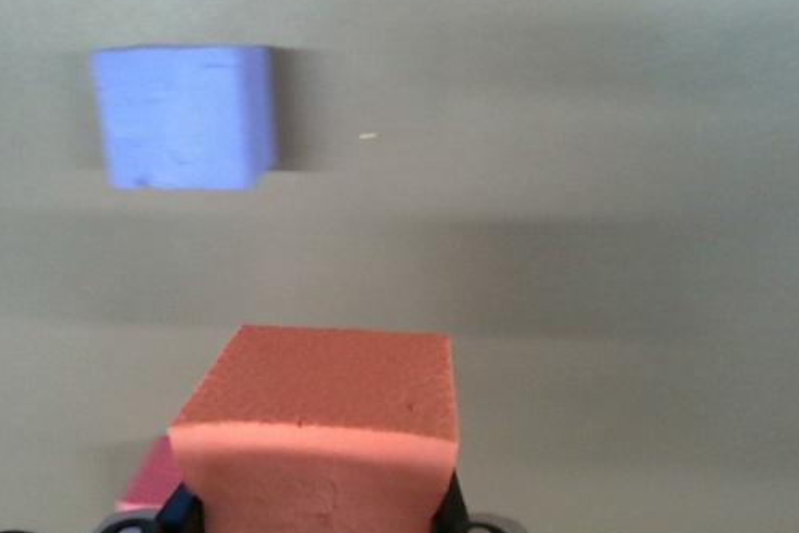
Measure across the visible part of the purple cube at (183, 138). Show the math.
Physical size ≈ 5.8 cm
Edges: (182, 47), (185, 189)
Size in pixels = √((185 - 182)² + (189 - 47)²) = 142 px
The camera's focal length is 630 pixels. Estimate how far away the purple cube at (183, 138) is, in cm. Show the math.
Depth = focal length × physical size / size in pixels = 630 × 5.8 / 142 = 25.7 cm
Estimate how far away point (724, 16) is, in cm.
28.3
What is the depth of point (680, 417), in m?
0.362
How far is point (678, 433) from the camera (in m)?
0.366
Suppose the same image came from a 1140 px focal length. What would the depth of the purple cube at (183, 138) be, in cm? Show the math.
Depth = focal length × physical size / size in pixels = 1140 × 5.8 / 142 = 46.6 cm
